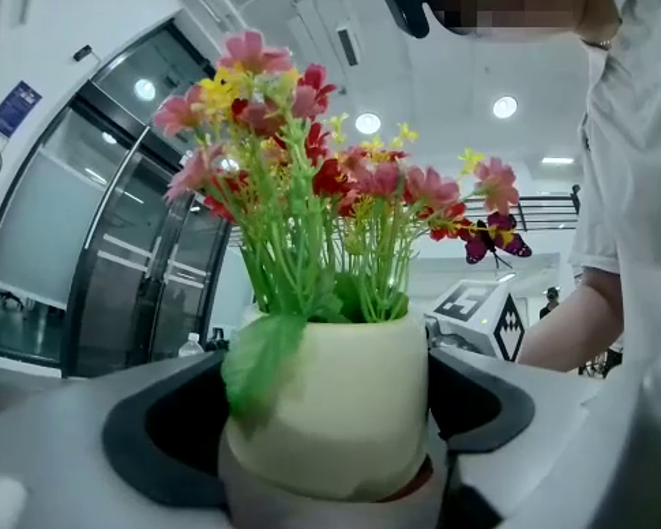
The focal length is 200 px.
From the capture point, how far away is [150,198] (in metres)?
1.83

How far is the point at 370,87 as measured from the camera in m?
3.37

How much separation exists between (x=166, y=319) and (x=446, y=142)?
629.3cm

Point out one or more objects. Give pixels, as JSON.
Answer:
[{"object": "flower pot", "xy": [333, 408]}]

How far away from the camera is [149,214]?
72.31 inches

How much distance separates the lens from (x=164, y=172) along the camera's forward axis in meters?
1.93

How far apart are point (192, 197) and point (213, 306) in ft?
5.02

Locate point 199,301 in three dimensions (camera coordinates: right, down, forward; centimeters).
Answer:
(-174.9, 52.0, 249.5)

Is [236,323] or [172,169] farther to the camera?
[236,323]

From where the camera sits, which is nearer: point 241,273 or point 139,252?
point 139,252

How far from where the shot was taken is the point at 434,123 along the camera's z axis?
378.4cm

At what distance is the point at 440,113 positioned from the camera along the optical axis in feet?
11.70

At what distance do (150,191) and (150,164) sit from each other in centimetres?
32.2

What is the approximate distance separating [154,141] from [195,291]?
1.91 m

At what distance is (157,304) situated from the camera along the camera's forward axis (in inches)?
76.71

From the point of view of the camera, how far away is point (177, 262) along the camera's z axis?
7.225 feet

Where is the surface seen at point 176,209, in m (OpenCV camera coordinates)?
(-1.896, -0.657, 2.143)

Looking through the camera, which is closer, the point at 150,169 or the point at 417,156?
the point at 150,169
